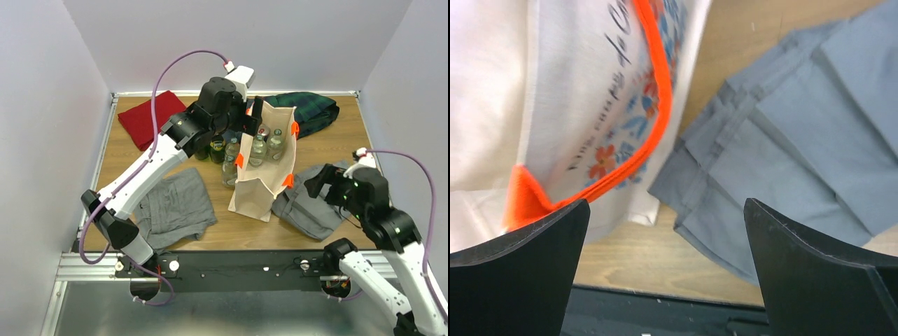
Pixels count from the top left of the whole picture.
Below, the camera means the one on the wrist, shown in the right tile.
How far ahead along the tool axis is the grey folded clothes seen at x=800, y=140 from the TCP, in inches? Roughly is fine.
4
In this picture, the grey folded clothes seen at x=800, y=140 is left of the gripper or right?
right
